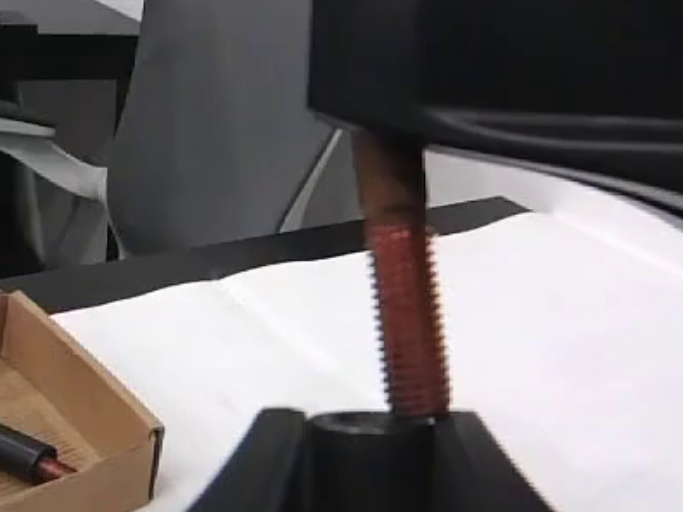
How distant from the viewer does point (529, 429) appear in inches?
19.57

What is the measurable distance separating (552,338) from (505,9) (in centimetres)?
53.4

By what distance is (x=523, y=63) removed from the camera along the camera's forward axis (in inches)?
3.75

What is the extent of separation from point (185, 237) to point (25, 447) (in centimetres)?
70.3

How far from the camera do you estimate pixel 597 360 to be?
23.06 inches

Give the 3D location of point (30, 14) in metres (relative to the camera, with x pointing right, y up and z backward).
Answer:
(-0.476, 0.370, -1.320)

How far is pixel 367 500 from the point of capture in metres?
0.105

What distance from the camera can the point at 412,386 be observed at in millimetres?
109

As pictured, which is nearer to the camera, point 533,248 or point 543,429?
point 543,429

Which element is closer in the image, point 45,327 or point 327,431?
point 327,431

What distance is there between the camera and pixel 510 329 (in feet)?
2.004

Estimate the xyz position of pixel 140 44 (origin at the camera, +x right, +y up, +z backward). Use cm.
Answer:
(-27.3, 28.9, -116.7)

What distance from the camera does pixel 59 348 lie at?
44.4 centimetres

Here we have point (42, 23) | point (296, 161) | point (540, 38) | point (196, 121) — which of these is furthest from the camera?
point (42, 23)

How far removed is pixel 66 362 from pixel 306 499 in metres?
0.360

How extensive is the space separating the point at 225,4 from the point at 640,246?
1.908 ft

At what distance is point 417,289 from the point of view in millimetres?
103

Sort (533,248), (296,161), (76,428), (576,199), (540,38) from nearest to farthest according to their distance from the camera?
1. (540,38)
2. (76,428)
3. (533,248)
4. (576,199)
5. (296,161)

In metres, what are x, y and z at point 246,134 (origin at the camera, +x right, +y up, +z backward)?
(-0.111, 0.143, -0.999)

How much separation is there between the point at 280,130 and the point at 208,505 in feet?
2.900

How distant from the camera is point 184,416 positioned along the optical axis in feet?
1.524

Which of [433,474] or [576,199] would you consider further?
[576,199]
